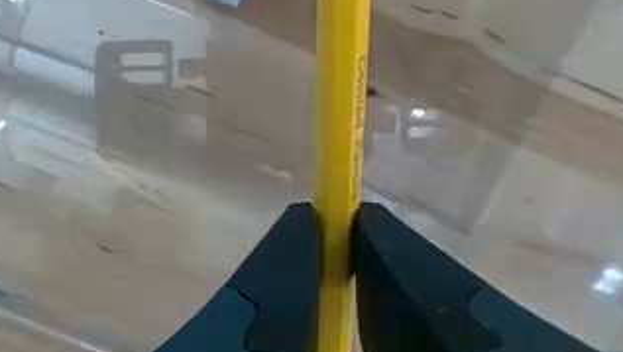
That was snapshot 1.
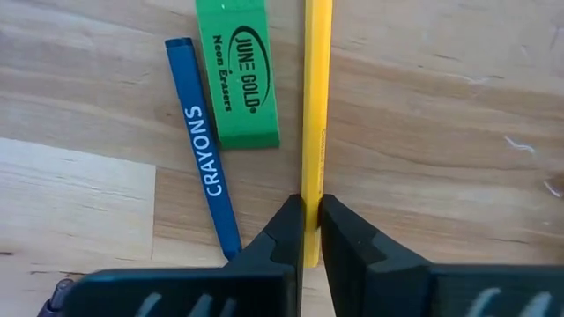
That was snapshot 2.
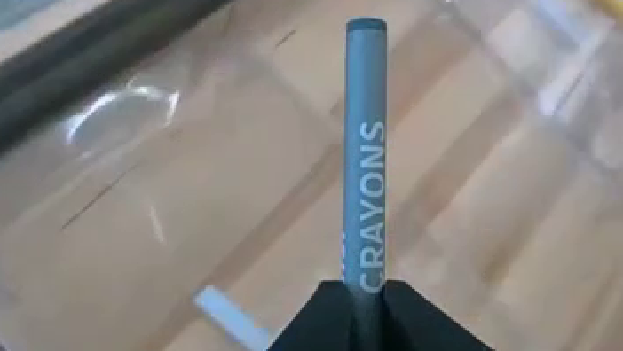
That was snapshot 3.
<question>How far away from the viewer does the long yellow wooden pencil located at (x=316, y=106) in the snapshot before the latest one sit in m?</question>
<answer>0.091 m.</answer>
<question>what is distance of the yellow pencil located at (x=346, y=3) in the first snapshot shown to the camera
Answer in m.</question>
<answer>0.088 m.</answer>
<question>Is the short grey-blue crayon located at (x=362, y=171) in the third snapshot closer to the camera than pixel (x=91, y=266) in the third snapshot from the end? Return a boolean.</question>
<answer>True</answer>
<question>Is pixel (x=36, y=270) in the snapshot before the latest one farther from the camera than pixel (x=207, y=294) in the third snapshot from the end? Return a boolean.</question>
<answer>False</answer>
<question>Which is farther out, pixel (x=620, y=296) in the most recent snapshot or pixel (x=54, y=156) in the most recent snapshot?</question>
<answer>Pixel (x=620, y=296) in the most recent snapshot.</answer>
